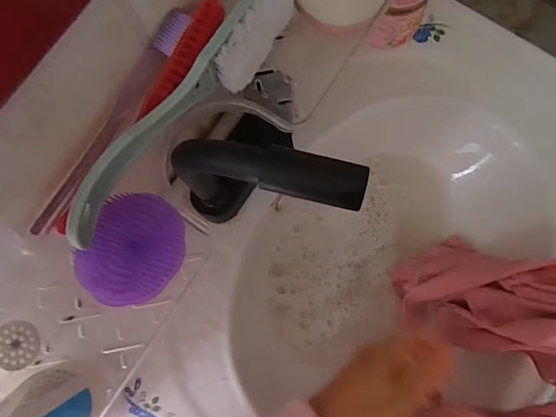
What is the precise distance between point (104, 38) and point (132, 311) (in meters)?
0.180

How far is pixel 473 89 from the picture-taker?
504mm

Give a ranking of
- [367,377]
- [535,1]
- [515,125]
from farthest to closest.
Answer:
1. [535,1]
2. [515,125]
3. [367,377]

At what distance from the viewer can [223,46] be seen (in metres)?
0.284

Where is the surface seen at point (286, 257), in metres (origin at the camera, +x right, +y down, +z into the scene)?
(0.011, 0.059, 0.533)

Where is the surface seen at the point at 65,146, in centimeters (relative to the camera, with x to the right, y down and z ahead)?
(-13.9, -4.1, 28.9)

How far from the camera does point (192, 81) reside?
29.0 cm

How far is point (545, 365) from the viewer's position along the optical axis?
0.383m

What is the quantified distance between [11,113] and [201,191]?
0.176 meters

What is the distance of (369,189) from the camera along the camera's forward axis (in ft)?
1.766

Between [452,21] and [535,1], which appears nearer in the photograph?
[452,21]

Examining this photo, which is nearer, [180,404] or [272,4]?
[272,4]

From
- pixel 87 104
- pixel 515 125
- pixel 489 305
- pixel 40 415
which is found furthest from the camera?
pixel 515 125

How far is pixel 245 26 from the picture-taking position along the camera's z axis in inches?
11.33

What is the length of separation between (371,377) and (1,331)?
27.2 cm

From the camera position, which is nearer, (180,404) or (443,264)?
(180,404)

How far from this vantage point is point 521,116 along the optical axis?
19.42 inches

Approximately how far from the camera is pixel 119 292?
0.280 m

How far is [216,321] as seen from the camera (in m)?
0.438

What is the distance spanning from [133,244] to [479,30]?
17.59 inches

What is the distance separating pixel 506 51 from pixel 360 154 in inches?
7.88

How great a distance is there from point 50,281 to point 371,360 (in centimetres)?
25.5

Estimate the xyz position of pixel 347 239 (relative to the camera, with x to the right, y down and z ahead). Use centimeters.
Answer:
(8.5, 3.8, 53.7)
